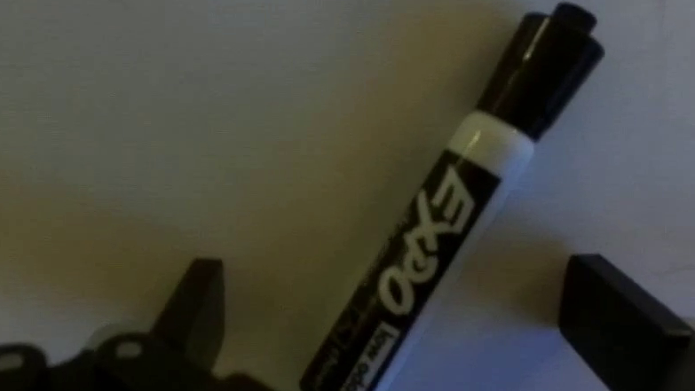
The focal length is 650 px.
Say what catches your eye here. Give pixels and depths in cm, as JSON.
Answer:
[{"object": "counter", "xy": [51, 78], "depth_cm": 13.9}, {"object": "marker", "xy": [435, 233], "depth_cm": 14.4}]

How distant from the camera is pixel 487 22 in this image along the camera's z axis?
0.151 meters

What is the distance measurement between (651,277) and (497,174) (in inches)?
2.24

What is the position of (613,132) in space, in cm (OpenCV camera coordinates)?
(6.2, -1.5, 16.1)

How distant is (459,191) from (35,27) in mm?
99

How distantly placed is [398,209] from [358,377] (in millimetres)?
40

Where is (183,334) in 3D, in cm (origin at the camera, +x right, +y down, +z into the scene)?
(-3.1, 2.6, 12.0)

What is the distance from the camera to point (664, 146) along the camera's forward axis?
0.164 m

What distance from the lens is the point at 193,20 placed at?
0.462ft

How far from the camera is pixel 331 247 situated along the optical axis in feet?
0.518

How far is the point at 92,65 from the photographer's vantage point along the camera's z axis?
13.9 cm

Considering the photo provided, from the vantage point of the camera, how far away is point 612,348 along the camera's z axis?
147 millimetres

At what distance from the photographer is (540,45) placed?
140 millimetres

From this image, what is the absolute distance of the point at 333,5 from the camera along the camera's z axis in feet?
0.476

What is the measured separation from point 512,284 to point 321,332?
1.90 inches
